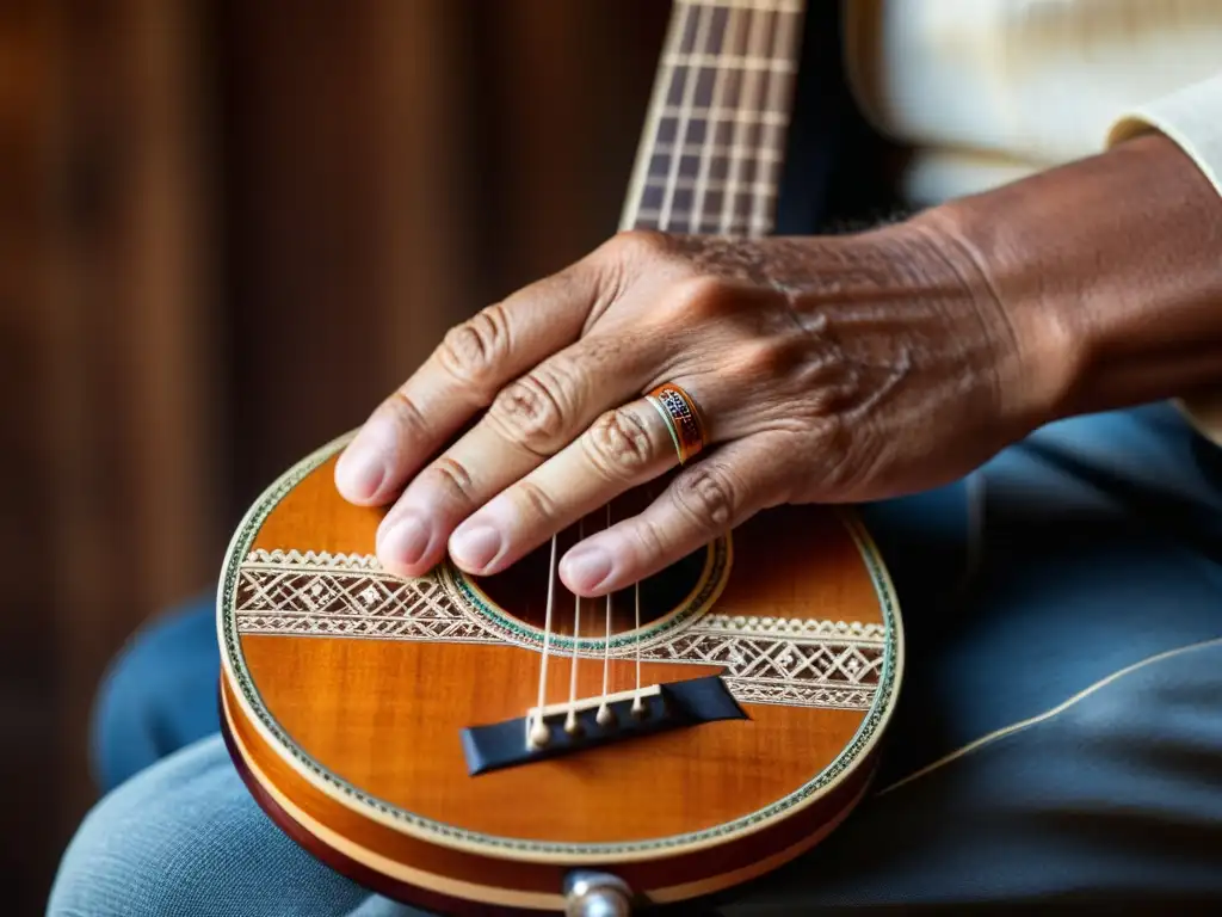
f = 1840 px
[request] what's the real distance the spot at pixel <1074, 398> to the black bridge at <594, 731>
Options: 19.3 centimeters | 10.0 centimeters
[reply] 19.3 centimeters
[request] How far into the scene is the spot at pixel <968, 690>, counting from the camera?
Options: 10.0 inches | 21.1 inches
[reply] 21.1 inches
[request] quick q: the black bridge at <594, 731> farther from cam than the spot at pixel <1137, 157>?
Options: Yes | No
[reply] No
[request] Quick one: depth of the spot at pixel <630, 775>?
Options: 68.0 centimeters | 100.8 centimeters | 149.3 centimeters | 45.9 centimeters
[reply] 45.9 centimeters
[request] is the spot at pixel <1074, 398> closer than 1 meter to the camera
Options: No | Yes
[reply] Yes
